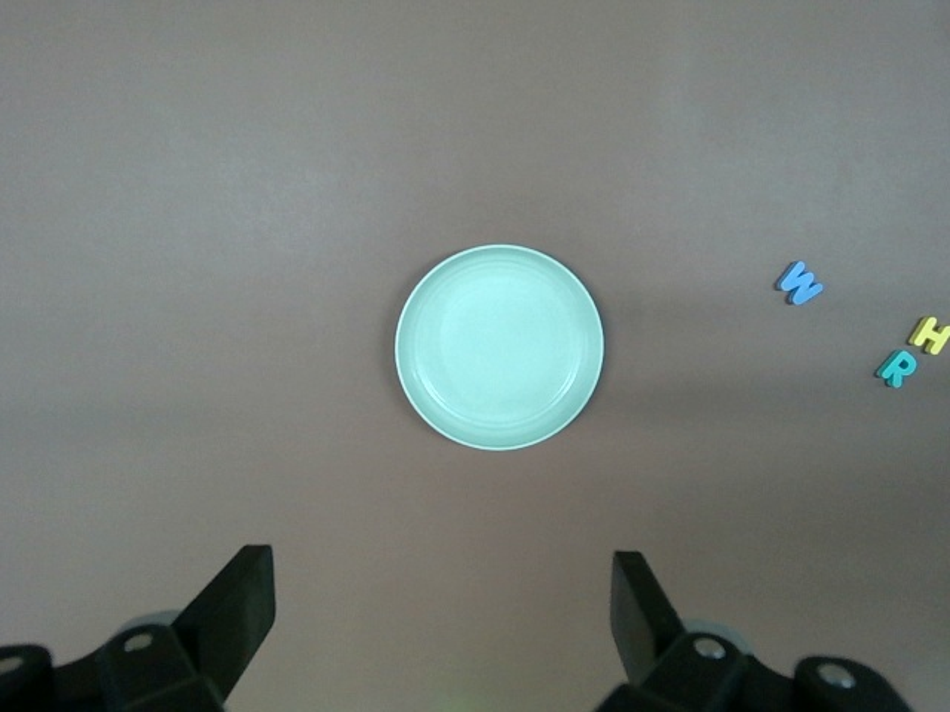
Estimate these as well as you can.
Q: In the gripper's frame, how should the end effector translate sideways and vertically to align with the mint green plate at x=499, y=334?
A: right 0.029 m, then up 0.054 m
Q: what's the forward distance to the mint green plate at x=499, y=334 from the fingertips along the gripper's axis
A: 0.412 m
